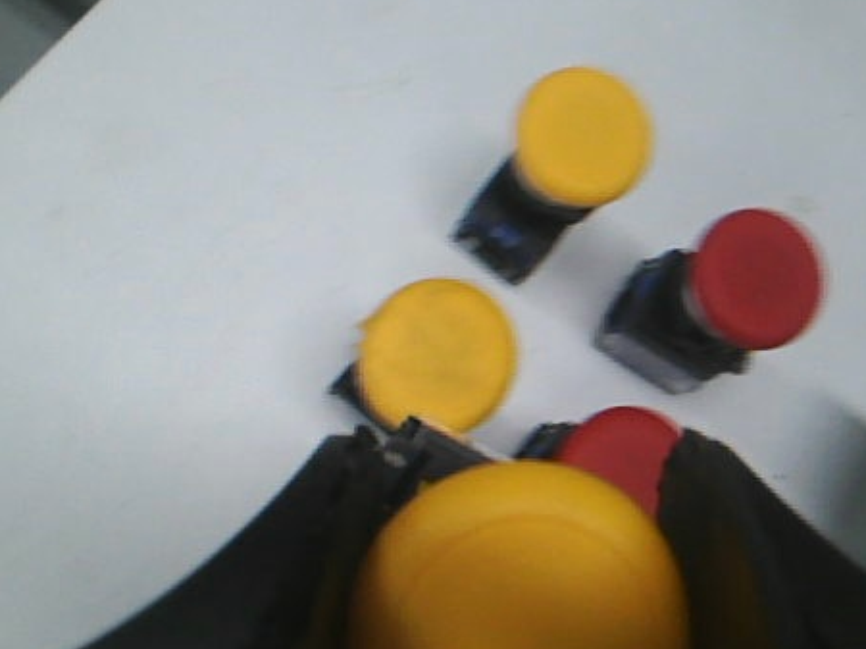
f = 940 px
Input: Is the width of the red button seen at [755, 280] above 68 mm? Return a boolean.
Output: false
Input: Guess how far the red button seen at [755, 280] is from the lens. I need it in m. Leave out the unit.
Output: 0.247
